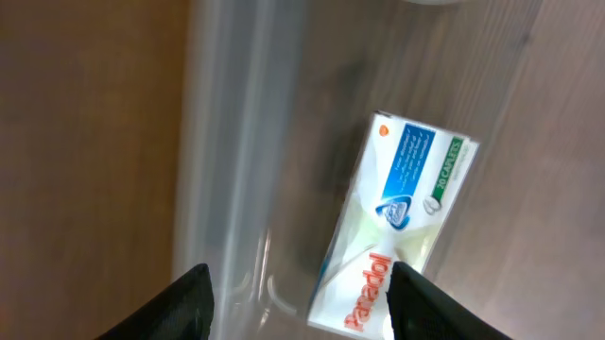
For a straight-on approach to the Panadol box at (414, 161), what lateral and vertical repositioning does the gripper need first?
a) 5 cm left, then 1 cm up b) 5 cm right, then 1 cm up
b)
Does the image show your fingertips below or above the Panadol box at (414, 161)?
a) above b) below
b)
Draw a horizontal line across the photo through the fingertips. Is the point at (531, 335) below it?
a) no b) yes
b)
